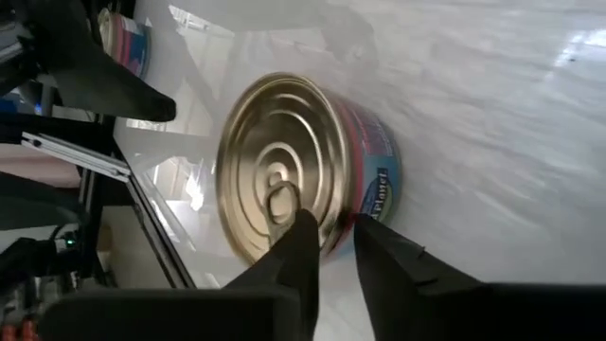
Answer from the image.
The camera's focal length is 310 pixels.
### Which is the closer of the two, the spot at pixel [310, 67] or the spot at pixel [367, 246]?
spot at pixel [367, 246]

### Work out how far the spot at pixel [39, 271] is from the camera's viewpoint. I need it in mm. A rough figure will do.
498

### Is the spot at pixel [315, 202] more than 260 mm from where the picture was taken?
No.

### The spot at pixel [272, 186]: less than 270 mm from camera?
Yes.

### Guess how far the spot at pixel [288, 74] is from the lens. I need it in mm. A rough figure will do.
128

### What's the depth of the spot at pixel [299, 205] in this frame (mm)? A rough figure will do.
119

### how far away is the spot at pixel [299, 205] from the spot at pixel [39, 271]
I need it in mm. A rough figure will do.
601

